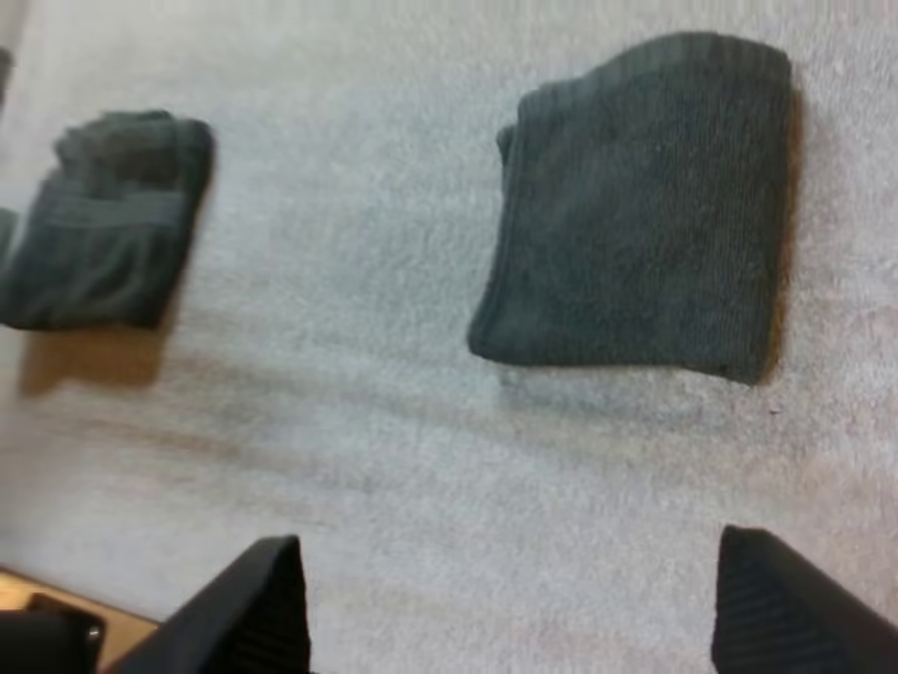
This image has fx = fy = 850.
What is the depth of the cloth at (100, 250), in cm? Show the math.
Actual span ≈ 14.0 cm
Edge pixels: (69, 327), (158, 111)
Apparent span = √((158 − 69)² + (327 − 111)²) = 234 px
Depth = focal length × actual span ÷ apparent span = 850 × 14.0 ÷ 234 = 50.9 cm
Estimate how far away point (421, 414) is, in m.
0.384
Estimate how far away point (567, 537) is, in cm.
33.2
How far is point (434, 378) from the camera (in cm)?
38.6
